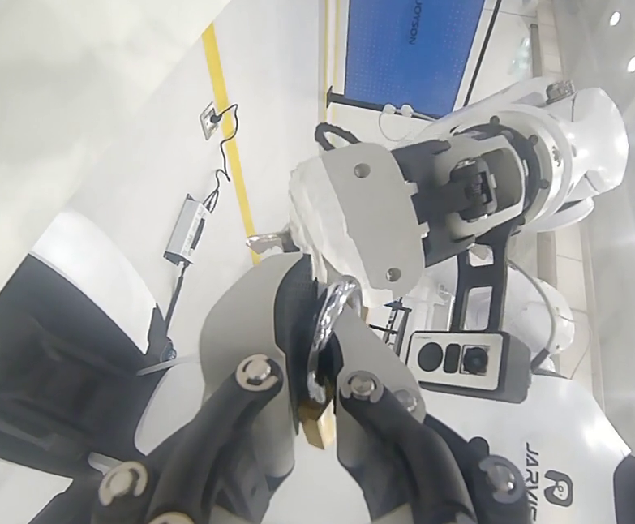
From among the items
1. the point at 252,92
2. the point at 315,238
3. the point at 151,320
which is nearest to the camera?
the point at 315,238

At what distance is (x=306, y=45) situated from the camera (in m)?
2.711

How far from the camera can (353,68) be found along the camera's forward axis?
10.700 feet

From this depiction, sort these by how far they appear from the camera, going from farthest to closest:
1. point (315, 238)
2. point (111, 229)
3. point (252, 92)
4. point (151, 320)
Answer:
point (252, 92), point (111, 229), point (151, 320), point (315, 238)

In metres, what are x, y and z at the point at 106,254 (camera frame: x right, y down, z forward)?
(-0.460, -0.017, 0.849)

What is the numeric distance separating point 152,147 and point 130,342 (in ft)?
2.499

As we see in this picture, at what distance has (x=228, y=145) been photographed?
194.1 centimetres

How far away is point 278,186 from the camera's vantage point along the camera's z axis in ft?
9.267

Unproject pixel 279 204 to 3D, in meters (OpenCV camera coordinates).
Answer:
(-0.284, -0.426, 2.960)

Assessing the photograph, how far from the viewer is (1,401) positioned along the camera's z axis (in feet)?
2.332

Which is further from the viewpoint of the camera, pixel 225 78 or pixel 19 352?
pixel 225 78

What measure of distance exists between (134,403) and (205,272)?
1.179 meters

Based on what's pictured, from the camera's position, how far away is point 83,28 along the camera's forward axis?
0.299 meters

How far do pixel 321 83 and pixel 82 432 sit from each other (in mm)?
3142

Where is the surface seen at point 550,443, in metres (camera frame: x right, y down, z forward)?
(0.250, 0.194, 0.392)

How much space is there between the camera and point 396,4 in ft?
9.203

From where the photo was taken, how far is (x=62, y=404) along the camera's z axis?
794 millimetres

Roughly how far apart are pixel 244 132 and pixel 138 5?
5.882 feet

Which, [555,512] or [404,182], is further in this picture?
[555,512]

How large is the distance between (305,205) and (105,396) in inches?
36.68

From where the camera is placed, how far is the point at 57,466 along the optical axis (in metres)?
0.769

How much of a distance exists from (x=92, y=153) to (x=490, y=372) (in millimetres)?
356
